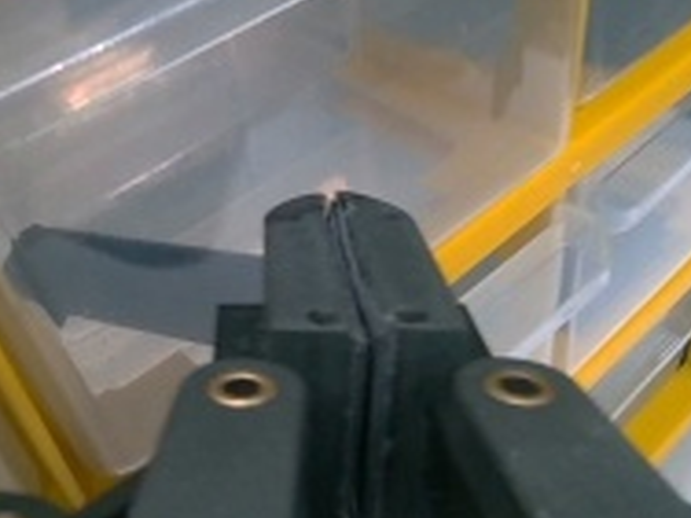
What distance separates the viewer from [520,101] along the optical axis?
0.519 ft

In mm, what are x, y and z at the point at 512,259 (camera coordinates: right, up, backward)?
(35, 0, -175)

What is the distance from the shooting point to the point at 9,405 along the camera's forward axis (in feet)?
0.321

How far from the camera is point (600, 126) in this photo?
0.180 m

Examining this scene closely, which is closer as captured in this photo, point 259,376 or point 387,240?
point 259,376

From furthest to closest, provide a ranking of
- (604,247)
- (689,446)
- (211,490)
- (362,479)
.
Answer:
1. (689,446)
2. (604,247)
3. (362,479)
4. (211,490)

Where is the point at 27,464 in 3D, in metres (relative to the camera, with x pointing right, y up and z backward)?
(-0.037, -0.024, -0.091)

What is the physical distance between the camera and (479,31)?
0.443 feet

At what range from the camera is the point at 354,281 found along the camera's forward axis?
9.2 centimetres

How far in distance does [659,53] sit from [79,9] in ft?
0.519

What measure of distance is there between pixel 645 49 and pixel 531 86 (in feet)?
0.155

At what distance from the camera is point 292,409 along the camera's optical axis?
0.232ft

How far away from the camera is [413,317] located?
0.086 m

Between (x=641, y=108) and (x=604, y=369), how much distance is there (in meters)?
0.093

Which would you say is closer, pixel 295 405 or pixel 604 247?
pixel 295 405

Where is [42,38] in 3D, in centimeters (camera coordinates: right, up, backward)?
(-2.9, 2.1, -7.3)

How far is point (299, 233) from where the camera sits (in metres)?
0.104

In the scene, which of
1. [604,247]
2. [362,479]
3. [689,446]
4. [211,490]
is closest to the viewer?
[211,490]

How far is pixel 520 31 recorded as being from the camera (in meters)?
0.149

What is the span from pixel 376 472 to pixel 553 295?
0.405ft

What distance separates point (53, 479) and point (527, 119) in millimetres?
113

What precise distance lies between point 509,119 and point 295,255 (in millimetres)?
78

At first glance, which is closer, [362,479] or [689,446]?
[362,479]
